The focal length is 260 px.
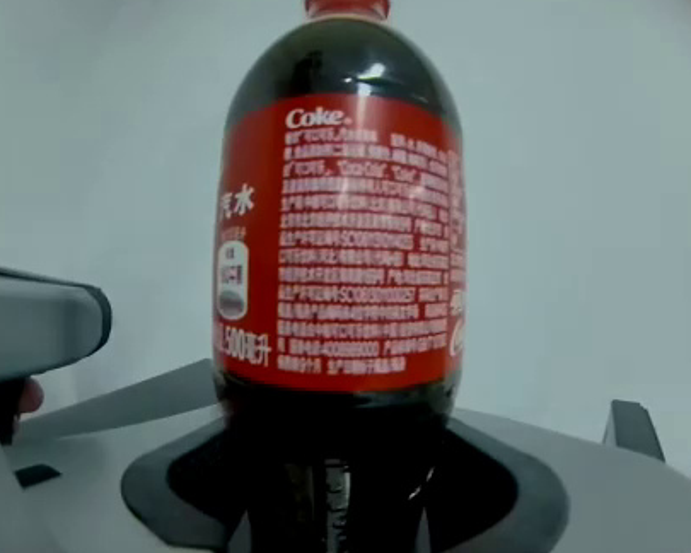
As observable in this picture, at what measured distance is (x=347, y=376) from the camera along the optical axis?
0.061 metres

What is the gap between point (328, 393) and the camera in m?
0.061

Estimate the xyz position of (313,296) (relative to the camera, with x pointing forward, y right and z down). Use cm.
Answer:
(6.2, -0.8, 0.5)

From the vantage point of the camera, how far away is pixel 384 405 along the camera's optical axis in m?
0.063

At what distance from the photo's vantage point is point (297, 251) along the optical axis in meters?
0.062

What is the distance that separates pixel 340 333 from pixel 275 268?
2.3 cm

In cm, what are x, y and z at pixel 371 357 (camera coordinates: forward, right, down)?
(6.2, 0.6, 2.0)

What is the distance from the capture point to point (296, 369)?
6.2cm

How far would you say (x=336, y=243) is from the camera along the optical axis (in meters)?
0.062

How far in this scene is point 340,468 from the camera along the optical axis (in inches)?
2.44

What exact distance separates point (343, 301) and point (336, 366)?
1.6cm

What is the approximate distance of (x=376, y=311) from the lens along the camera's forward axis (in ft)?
0.208

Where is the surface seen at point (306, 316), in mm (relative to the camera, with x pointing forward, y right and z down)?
(62, -10, 10)

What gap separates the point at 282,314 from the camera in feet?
0.207
